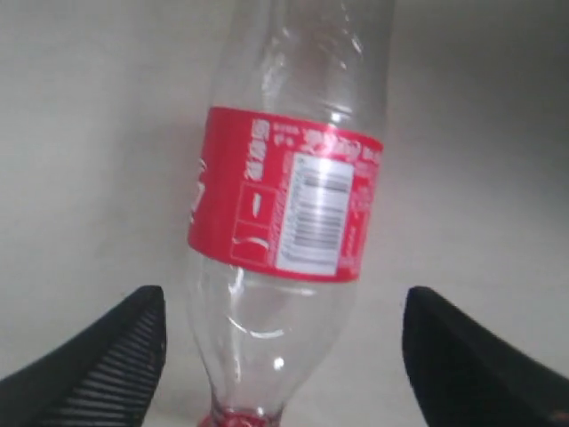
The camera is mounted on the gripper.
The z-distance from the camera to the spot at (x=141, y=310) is 0.10 metres.
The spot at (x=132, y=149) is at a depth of 0.19 metres.
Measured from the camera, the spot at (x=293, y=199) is 0.13 metres away.
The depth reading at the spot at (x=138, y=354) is 0.10 metres.
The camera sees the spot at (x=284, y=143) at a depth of 0.13 metres.
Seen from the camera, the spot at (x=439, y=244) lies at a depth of 0.20 metres.
